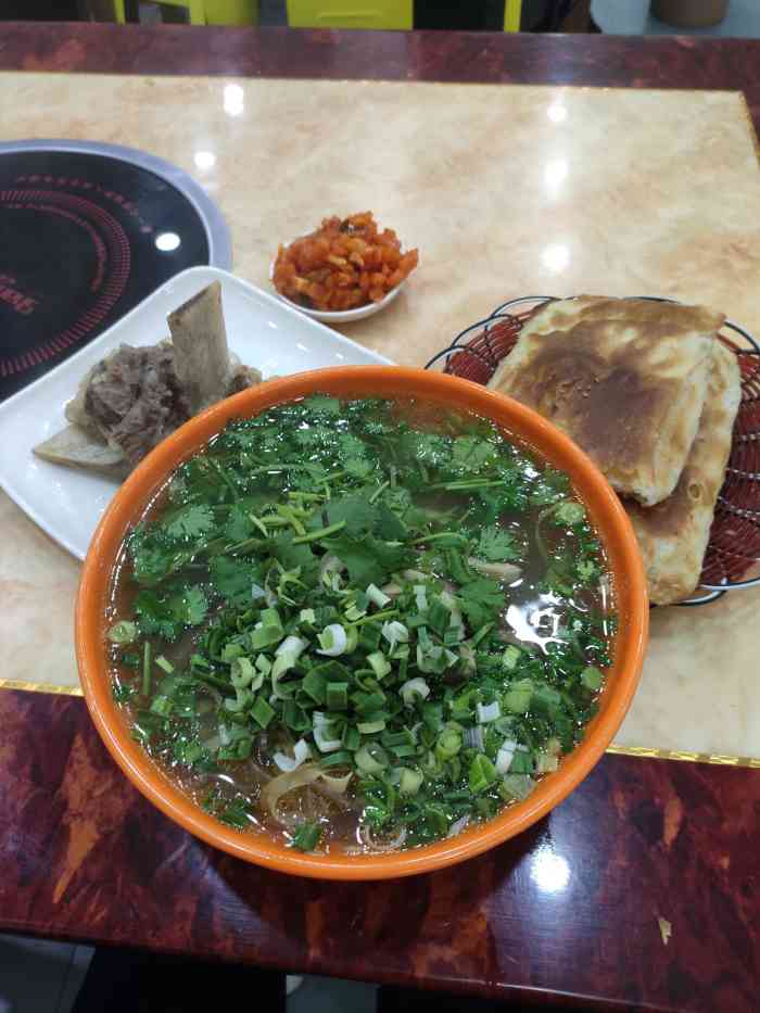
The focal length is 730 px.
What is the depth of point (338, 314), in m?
0.46
